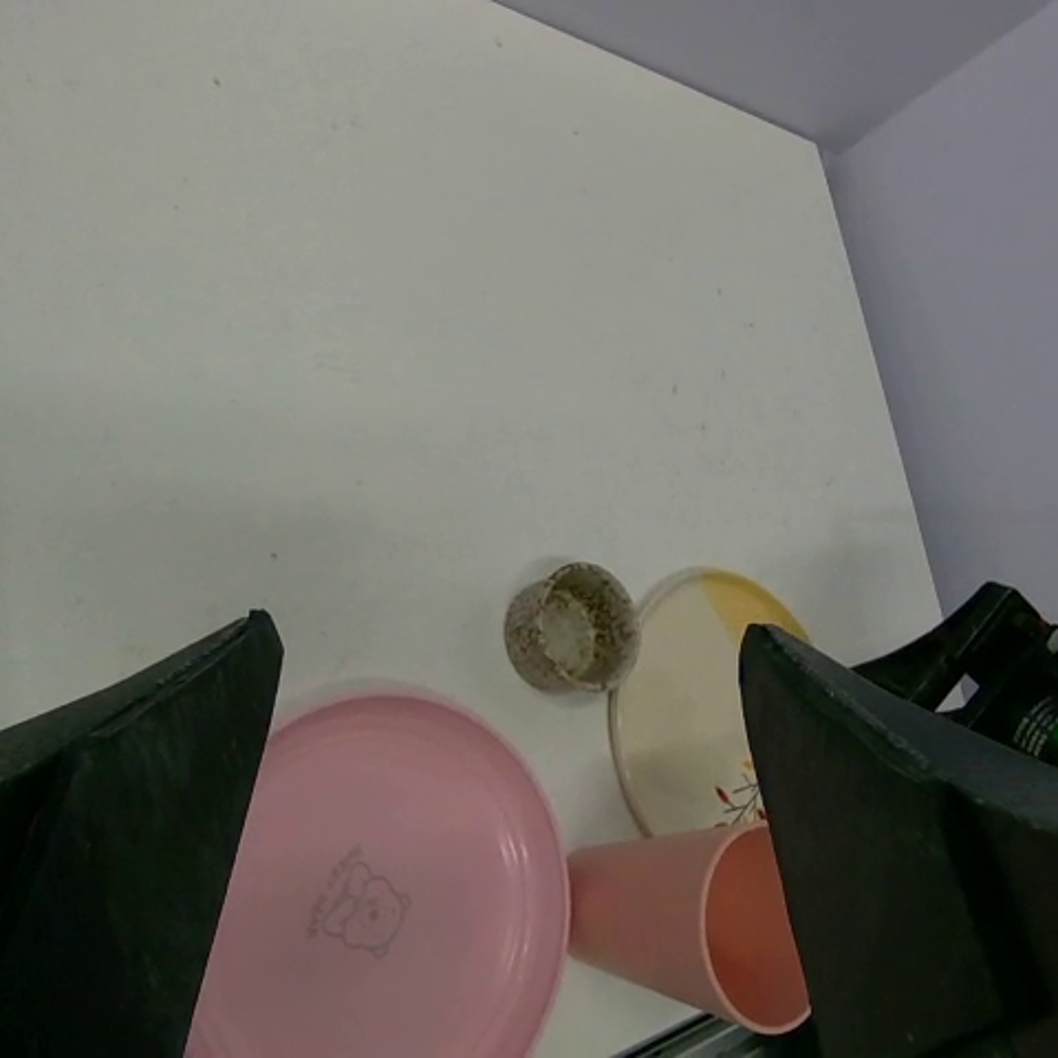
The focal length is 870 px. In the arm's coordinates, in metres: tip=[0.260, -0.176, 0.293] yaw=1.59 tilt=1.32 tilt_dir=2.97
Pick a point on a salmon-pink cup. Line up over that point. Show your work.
Salmon-pink cup: at (679, 913)
Where the gripper would land: (129, 768)
Offset right in the picture ≈ 0.207 m
Offset up in the picture ≈ -0.055 m
Picture right, in the arm's axes = (cos(yaw), sin(yaw)) = (cos(1.59), sin(1.59)) = (-0.019, 1.000)
Picture up, in the arm's axes = (-sin(yaw), cos(yaw)) = (-1.000, -0.019)
Move = offset right × picture right + offset up × picture up = 0.207 × (-0.019, 1.000) + (-0.055) × (-1.000, -0.019) = (0.051, 0.208) m
New position = tip + move = (0.260, -0.176) + (0.051, 0.208) = (0.311, 0.032) m
Length of the move = √(0.051² + 0.208²) = 0.214 m
Lined up before moving (within 0.02 m)? 0.214 ≥ 0.02, so no
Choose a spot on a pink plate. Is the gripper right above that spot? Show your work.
Pink plate: at (395, 920)
Where the gripper would land: (129, 768)
Offset right in the picture ≈ 0.128 m
Offset up in the picture ≈ -0.060 m
Picture right, in the arm's axes = (cos(yaw), sin(yaw)) = (cos(1.59), sin(1.59)) = (-0.019, 1.000)
Picture up, in the arm's axes = (-sin(yaw), cos(yaw)) = (-1.000, -0.019)
Move = offset right × picture right + offset up × picture up = 0.128 × (-0.019, 1.000) + (-0.060) × (-1.000, -0.019) = (0.058, 0.129) m
New position = tip + move = (0.260, -0.176) + (0.058, 0.129) = (0.318, -0.047) m
Length of the move = √(0.058² + 0.129²) = 0.141 m
Lined up (within 0.02 m)? 0.141 ≥ 0.02, so no
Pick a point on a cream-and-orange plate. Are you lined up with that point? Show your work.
Cream-and-orange plate: at (673, 715)
Where the gripper would land: (129, 768)
Offset right in the picture ≈ 0.308 m
Offset up in the picture ≈ 0.054 m
Picture right, in the arm's axes = (cos(yaw), sin(yaw)) = (cos(1.59), sin(1.59)) = (-0.019, 1.000)
Picture up, in the arm's axes = (-sin(yaw), cos(yaw)) = (-1.000, -0.019)
Move = offset right × picture right + offset up × picture up = 0.308 × (-0.019, 1.000) + 0.054 × (-1.000, -0.019) = (-0.060, 0.307) m
New position = tip + move = (0.260, -0.176) + (-0.060, 0.307) = (0.200, 0.131) m
Length of the move = √((-0.060)² + 0.307²) = 0.313 m
Lined up (within 0.02 m)? 0.313 ≥ 0.02, so no
